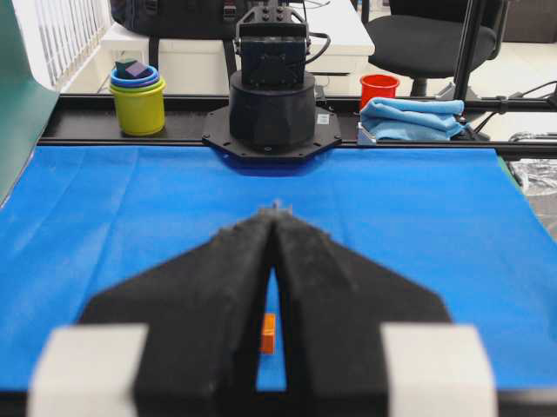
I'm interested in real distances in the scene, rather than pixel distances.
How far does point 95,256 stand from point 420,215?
38.6 centimetres

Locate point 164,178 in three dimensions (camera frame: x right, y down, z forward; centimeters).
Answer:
(-14.2, -3.6, 75.3)

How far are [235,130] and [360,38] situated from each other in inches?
34.50

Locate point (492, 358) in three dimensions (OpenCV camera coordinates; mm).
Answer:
(196, 135, 483)

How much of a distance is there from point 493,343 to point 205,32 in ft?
4.151

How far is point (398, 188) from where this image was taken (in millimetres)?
739

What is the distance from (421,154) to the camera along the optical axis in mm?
824

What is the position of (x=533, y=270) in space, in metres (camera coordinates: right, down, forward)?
(0.283, 0.071, 0.590)

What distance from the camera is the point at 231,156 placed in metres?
0.807

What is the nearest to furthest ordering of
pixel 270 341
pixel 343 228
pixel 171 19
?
pixel 270 341, pixel 343 228, pixel 171 19

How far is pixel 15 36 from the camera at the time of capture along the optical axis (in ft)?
2.893

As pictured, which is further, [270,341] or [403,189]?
[403,189]

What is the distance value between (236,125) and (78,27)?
1.737 metres

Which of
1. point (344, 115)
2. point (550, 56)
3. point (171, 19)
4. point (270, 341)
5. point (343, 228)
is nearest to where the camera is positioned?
point (270, 341)

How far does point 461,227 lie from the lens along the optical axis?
660 millimetres

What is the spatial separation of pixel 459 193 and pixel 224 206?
30.9 centimetres

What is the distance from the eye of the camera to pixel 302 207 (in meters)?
0.694

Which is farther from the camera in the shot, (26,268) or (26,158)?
(26,158)

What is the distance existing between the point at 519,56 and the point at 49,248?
3278 mm

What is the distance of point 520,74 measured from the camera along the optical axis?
2968mm

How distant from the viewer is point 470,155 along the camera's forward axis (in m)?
0.823

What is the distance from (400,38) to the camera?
2.216 metres

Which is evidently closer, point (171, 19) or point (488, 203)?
point (488, 203)
